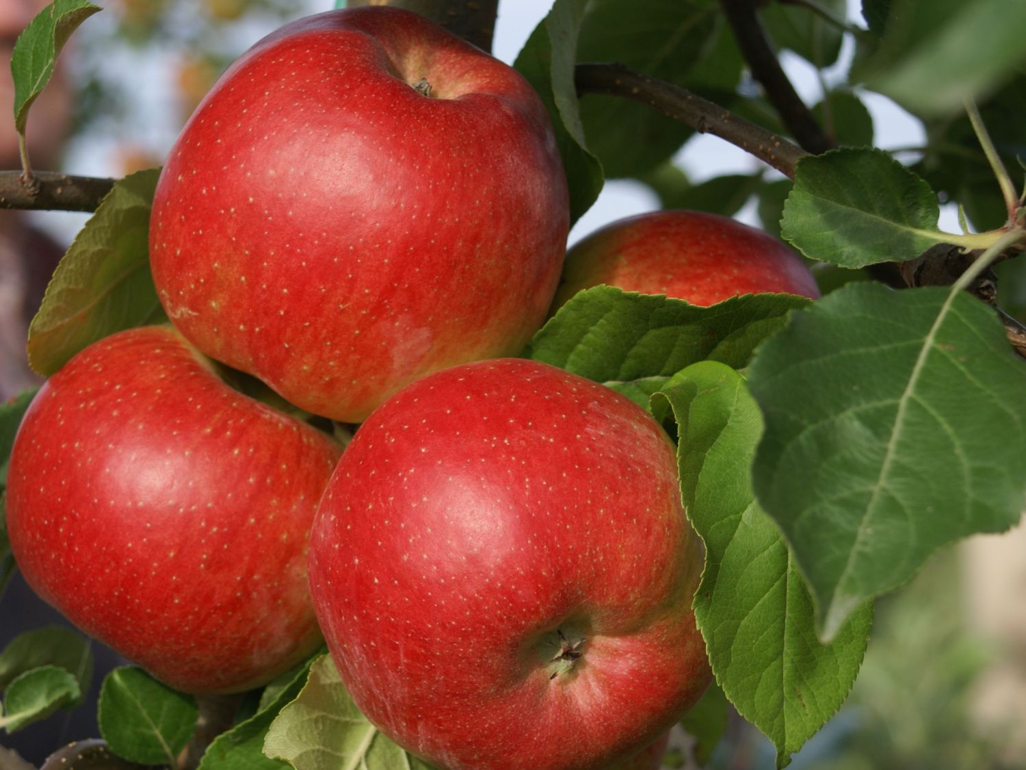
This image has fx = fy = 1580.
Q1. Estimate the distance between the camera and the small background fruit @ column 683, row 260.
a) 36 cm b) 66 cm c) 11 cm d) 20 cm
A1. a

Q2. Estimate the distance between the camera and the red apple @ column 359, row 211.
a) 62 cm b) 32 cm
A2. b

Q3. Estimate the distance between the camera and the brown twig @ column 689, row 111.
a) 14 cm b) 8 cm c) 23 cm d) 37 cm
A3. d

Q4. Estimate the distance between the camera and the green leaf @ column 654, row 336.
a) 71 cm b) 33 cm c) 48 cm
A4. b

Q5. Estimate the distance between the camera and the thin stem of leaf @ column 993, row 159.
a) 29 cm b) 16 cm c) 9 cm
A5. a

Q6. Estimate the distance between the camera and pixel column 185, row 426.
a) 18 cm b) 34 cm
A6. b

